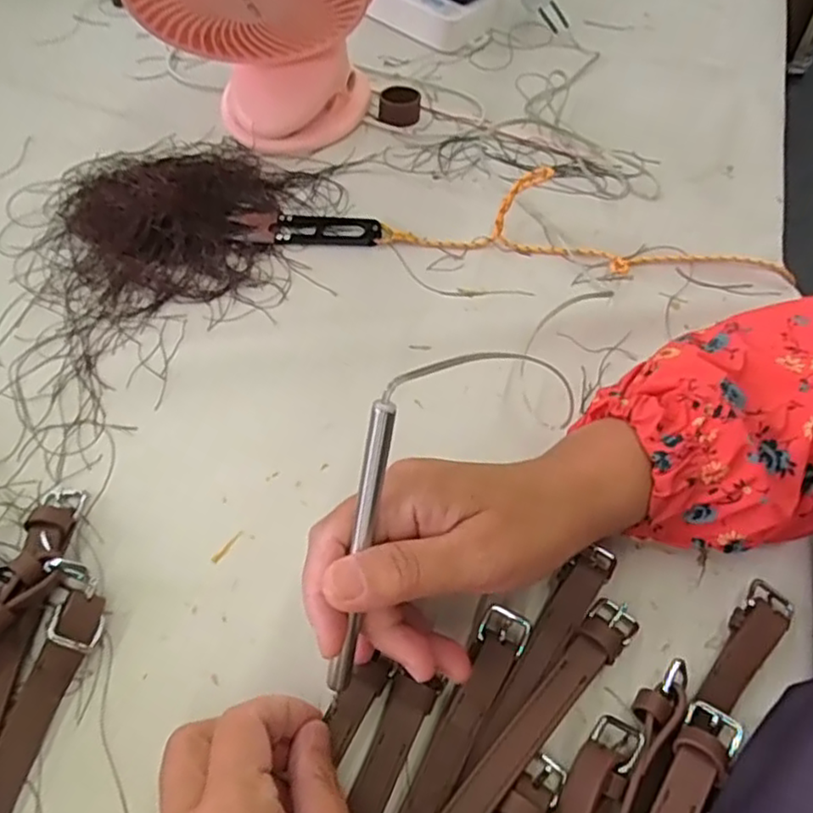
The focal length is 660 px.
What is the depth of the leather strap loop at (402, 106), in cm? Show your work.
Opposite edges: (378, 106), (420, 106)
Physical size across the line of sight ~ 3.1 cm
Size in the image = 420 - 378 = 42 px
Distance from the camera = focal length * physical size / size in the image = 660 * 3.1 / 42 = 48.7 cm
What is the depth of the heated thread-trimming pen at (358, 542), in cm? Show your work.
Opposite edges: (383, 400), (330, 715)
Physical size across the line of sight ~ 12.4 cm
Size in the image = sqrt((383 - 330)**2 + (715 - 400)**2) = 319 px
Distance from the camera = focal length * physical size / size in the image = 660 * 12.4 / 319 = 25.7 cm
